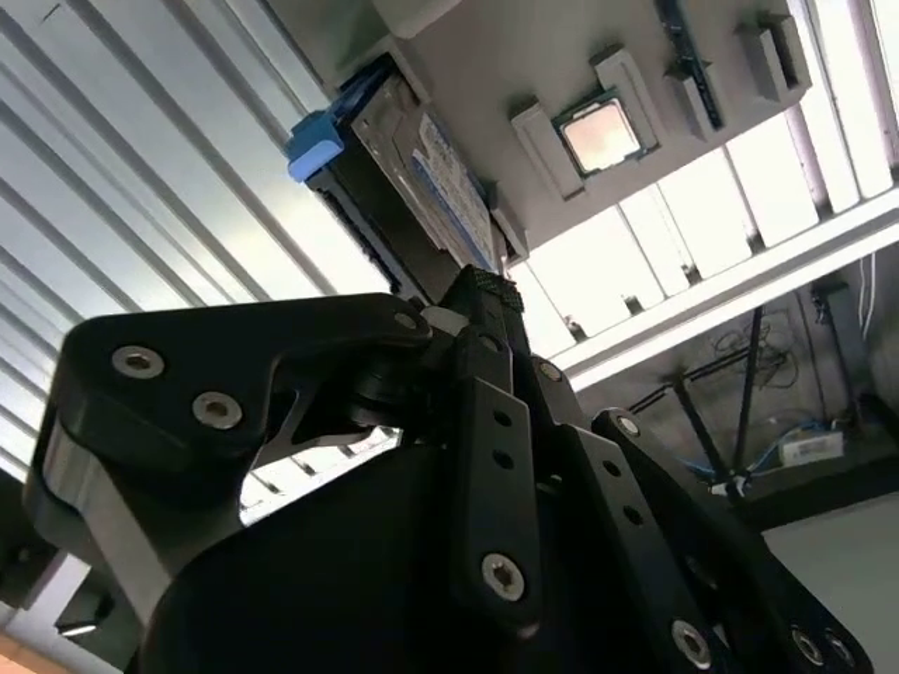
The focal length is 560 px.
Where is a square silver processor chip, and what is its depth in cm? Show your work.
Pixel: (600, 139)
Edge pixels: (585, 106), (613, 164)
Apparent size = sqrt((613 - 585)^2 + (164 - 106)^2) = 64 px
Real size: about 3.4 cm
Distance from the camera = focal length * real size / apparent size = 560 * 3.4 / 64 = 29.8 cm
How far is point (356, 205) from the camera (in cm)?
16.8
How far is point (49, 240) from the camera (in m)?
0.35
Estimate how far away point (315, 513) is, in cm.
6.9
